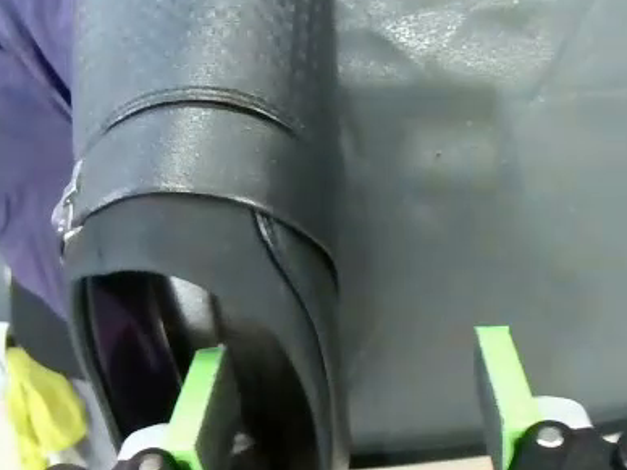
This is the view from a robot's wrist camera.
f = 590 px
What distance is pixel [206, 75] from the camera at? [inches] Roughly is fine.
about 5 inches
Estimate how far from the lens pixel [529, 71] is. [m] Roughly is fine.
about 0.19 metres
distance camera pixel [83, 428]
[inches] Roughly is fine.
about 55 inches
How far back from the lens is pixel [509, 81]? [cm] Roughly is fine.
about 19 centimetres
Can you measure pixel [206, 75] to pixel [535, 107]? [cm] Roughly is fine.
about 12 centimetres
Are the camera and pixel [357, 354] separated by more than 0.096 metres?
yes
